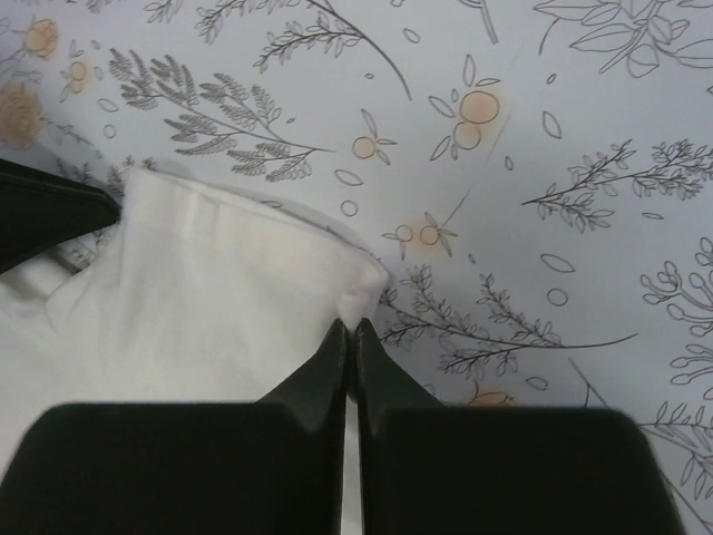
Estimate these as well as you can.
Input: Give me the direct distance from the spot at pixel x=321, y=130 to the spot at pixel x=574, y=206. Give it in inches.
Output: The distance is about 3.7 inches.
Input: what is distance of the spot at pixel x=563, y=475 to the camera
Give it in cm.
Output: Around 3.0 centimetres.
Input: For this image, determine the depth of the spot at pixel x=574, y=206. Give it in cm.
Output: It's roughly 14.3 centimetres from the lens.
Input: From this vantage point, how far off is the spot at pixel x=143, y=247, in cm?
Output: 18.0 centimetres, roughly.
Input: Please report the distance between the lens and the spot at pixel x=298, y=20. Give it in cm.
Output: It's 16.4 centimetres away.
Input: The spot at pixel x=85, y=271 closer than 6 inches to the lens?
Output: no
